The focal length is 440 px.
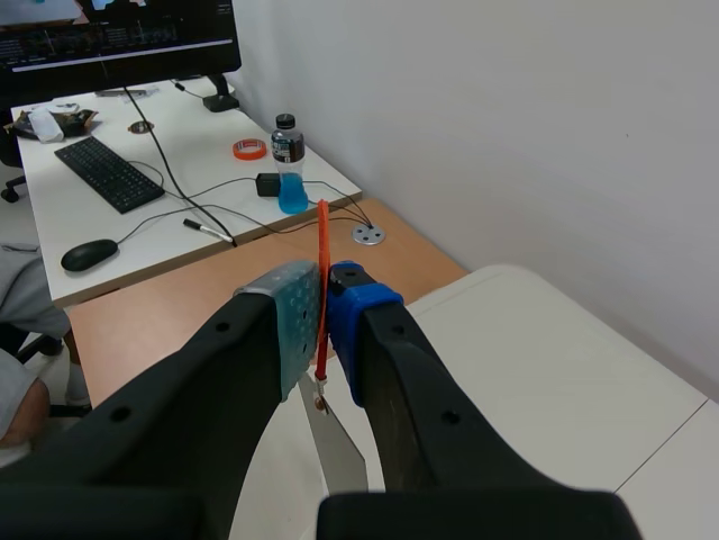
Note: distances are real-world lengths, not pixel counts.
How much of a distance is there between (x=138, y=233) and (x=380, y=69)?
620 millimetres

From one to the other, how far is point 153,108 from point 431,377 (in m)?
1.618

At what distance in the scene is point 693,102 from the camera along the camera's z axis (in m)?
0.478

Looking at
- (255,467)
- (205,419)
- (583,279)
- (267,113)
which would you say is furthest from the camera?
(267,113)

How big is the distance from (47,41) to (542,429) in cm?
125.6

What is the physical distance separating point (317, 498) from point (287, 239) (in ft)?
2.189

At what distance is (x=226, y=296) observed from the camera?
838 mm

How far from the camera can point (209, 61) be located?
47.08 inches

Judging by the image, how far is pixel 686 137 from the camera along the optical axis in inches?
19.49

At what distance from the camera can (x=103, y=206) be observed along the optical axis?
1021mm

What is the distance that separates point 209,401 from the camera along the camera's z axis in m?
0.077

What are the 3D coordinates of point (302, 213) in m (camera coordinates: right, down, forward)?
(-0.146, -0.126, 1.026)

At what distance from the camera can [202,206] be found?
1.032 metres

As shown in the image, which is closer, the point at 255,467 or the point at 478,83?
the point at 255,467

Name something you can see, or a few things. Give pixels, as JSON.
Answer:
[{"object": "handle", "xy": [321, 242]}]

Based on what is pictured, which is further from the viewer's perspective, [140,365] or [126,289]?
[126,289]

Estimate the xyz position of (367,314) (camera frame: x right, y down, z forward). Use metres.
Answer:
(0.001, 0.010, 0.098)

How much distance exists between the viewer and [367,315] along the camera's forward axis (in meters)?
0.097
